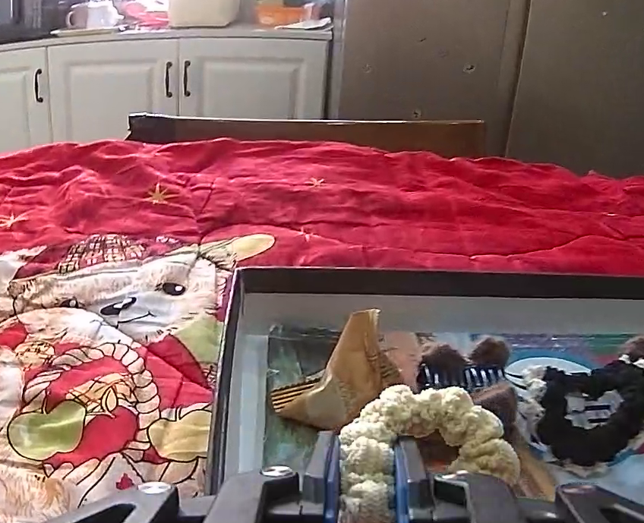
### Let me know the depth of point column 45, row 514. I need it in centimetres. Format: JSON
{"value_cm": 18.3}

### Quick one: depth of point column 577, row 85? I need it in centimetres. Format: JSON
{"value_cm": 132.9}

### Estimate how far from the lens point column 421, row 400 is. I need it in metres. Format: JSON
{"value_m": 0.159}

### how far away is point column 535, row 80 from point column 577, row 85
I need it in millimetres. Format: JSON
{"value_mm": 123}

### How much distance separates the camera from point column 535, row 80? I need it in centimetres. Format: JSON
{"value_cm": 132.4}

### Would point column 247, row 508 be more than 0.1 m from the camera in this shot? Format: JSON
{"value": false}

